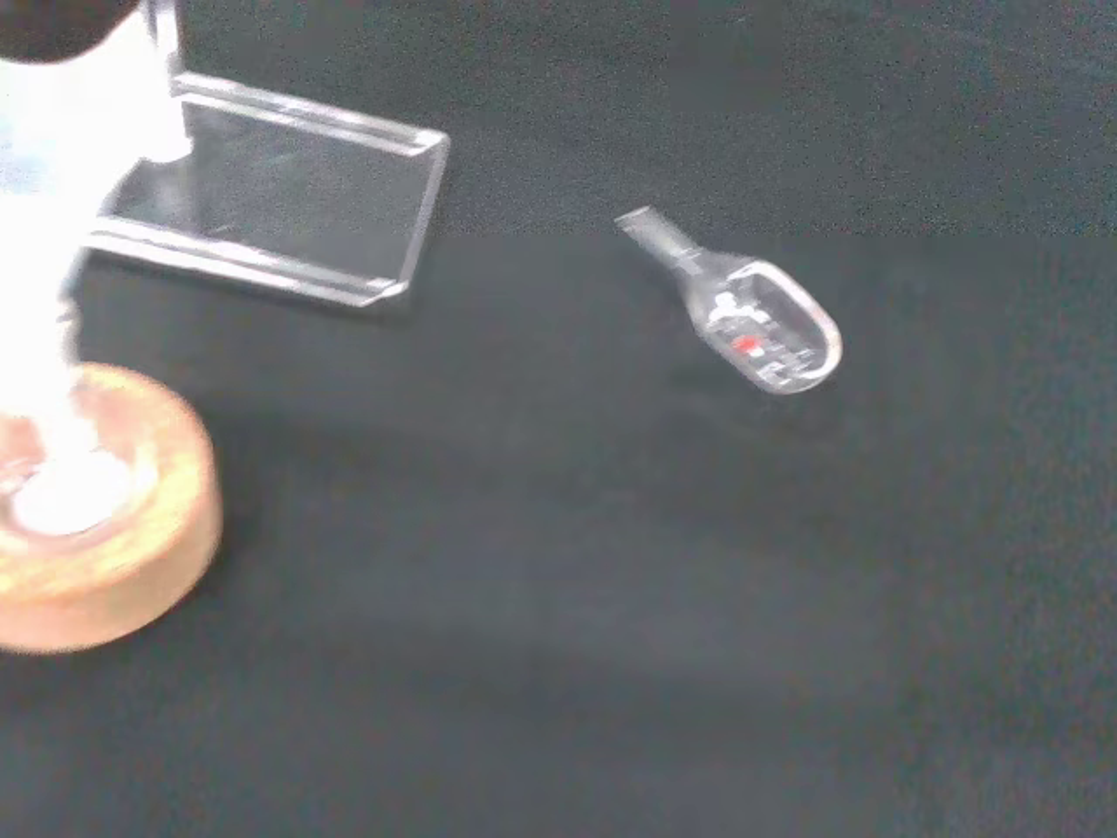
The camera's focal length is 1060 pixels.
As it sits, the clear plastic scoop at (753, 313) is 26 mm tall.
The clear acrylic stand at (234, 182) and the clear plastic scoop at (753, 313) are 205 mm apart.
